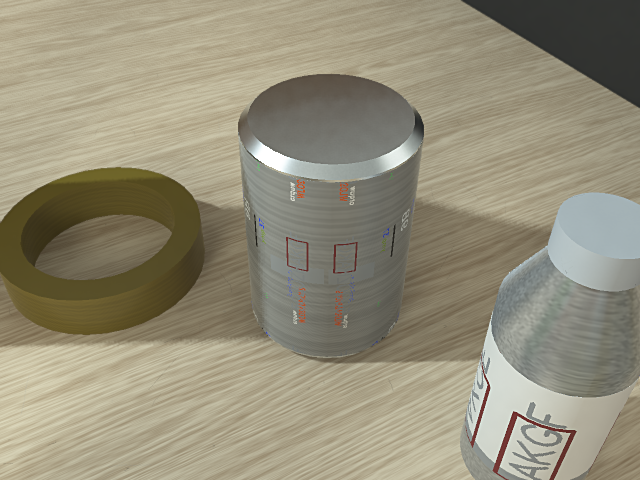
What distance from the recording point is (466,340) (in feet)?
1.086

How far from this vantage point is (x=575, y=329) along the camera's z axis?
209mm

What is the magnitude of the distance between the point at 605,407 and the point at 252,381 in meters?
0.151

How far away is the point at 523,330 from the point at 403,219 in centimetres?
7.9

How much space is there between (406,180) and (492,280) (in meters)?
0.119

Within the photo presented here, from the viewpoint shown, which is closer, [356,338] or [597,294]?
[597,294]

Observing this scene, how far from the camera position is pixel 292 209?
0.262 m

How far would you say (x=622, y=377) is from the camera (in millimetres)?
215

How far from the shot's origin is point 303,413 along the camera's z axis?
0.300 meters

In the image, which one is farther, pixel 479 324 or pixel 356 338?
pixel 479 324

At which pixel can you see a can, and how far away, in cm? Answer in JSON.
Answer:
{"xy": [328, 209], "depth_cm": 25.8}

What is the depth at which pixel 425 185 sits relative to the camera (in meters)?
0.420

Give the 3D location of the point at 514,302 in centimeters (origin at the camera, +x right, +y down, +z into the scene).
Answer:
(6.3, 2.0, 22.4)

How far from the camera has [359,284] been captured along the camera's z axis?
11.33 inches

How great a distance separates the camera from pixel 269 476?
27.8cm

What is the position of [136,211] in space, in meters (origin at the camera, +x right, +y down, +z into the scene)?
(-0.104, -0.016, 0.394)

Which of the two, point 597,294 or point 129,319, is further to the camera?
point 129,319

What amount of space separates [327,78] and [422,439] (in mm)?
158
